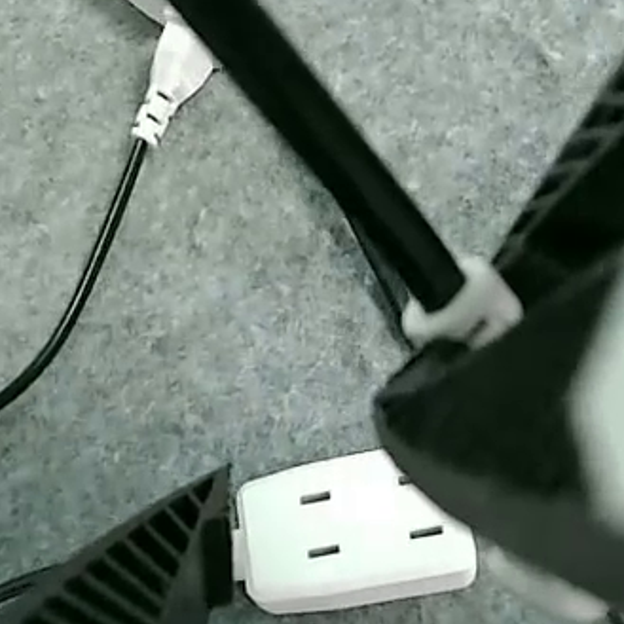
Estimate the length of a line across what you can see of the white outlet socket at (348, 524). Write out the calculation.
True size ≈ 3.2 cm
Edge pixels: (337, 458), (362, 606)
Size in pixels = √((362 - 337)² + (606 - 458)²) = 150 px
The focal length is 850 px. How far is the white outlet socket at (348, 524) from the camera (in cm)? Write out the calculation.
Distance from the camera = focal length × true size / size in pixels = 850 × 3.2 / 150 = 18.1 cm
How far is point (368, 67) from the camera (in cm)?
24.8
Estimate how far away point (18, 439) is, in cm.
23.3
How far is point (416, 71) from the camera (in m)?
0.243
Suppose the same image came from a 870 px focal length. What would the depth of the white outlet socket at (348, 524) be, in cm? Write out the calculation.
Distance from the camera = focal length × true size / size in pixels = 870 × 3.2 / 150 = 18.6 cm
